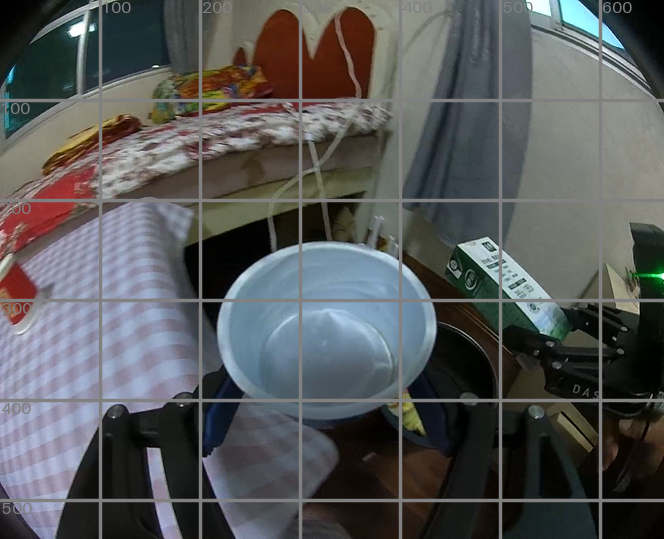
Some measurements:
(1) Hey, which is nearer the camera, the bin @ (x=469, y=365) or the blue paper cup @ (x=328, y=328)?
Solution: The blue paper cup
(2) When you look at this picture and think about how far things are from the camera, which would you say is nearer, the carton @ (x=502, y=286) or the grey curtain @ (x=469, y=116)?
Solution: The carton
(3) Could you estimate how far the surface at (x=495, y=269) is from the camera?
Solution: 184 millimeters
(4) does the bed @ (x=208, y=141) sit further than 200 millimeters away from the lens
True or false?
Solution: True
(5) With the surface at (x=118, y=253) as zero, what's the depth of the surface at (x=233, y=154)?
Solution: 235 millimeters
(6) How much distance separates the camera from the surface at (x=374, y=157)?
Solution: 760 millimeters
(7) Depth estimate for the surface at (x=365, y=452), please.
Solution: 472 millimeters
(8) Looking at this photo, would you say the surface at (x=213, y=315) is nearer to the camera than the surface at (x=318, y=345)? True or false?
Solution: False
